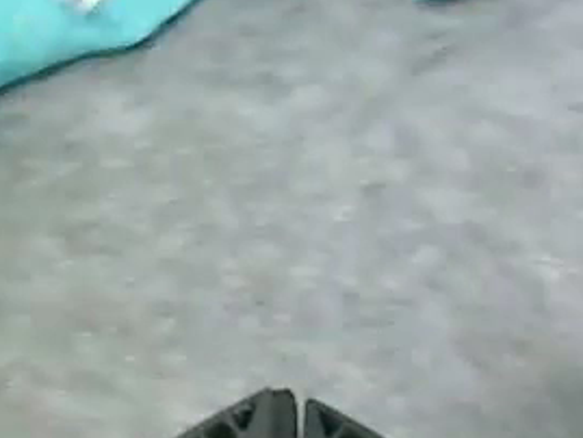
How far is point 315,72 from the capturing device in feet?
0.824

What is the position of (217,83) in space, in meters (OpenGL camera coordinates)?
(-0.018, 0.034, -0.250)

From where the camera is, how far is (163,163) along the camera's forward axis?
9.56 inches

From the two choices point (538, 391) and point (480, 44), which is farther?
point (480, 44)

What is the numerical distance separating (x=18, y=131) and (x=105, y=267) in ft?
0.137

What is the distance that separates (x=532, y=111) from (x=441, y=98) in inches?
0.93

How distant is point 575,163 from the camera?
24.2 cm

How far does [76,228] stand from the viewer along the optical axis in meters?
0.237

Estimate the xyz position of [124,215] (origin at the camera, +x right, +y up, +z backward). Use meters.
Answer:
(-0.040, 0.001, -0.238)

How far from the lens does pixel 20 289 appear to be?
0.232 m

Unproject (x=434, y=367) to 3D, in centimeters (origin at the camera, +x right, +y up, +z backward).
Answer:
(3.3, -3.5, -22.5)

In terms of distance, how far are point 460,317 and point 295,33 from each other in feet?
0.280

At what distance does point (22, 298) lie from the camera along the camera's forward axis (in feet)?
0.759

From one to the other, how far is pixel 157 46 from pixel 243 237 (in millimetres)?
56

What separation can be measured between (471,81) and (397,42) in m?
0.022

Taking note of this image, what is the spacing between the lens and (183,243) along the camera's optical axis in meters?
0.236

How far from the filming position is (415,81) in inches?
9.84

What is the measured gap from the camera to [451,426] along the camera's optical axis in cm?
22.0

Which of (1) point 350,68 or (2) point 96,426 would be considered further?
(1) point 350,68
